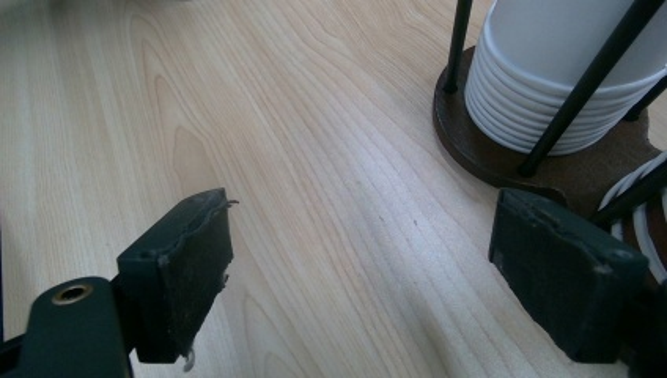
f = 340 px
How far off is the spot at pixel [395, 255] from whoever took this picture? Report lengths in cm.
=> 17.3 cm.
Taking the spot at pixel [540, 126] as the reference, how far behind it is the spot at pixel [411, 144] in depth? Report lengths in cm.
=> 4.7 cm.
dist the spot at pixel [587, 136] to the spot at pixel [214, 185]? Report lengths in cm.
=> 19.8 cm.
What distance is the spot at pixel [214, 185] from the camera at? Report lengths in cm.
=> 20.8 cm.
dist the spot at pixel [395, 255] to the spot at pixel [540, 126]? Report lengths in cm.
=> 9.0 cm.
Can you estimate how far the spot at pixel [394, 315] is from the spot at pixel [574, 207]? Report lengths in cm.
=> 10.0 cm.
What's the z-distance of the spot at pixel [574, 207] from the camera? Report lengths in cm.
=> 16.1 cm.
